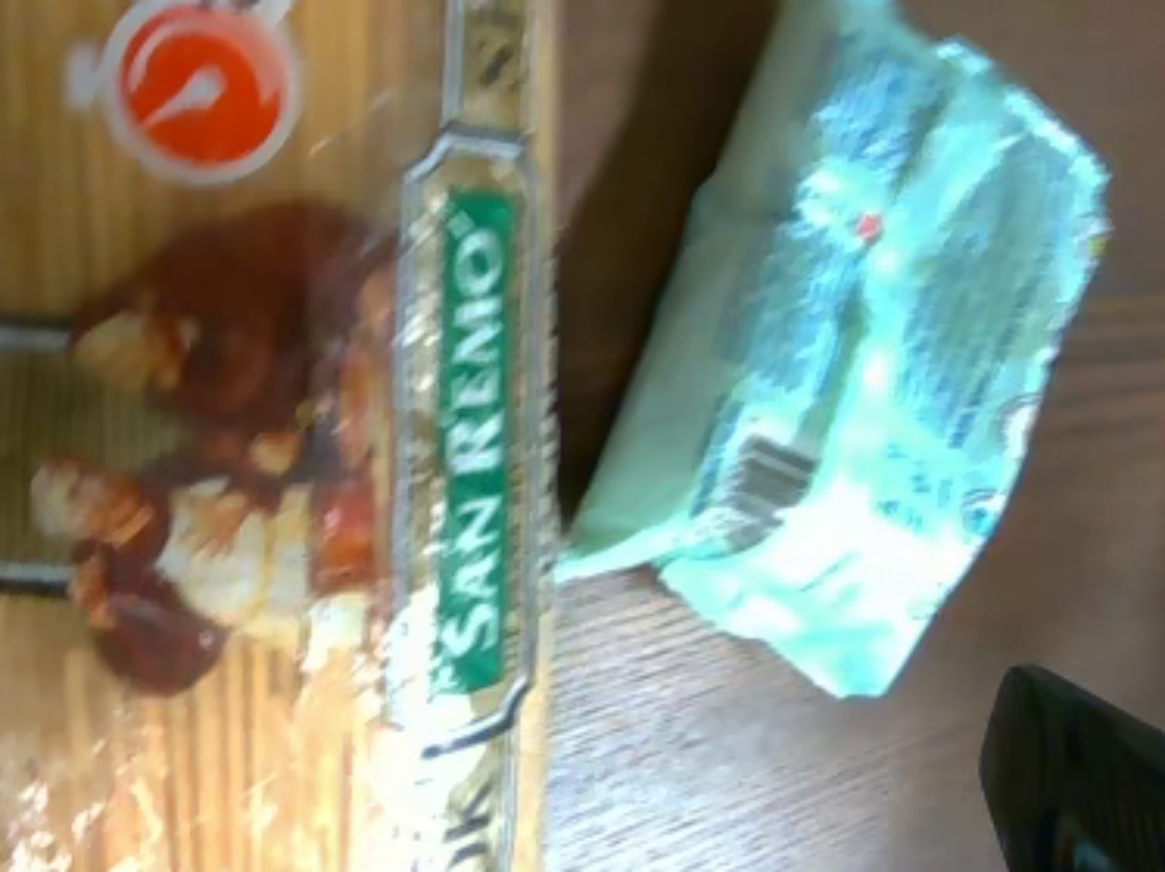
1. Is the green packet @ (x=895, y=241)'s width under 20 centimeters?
Yes
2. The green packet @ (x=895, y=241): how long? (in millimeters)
114 millimeters
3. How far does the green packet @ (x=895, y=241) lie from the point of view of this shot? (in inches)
7.2 inches
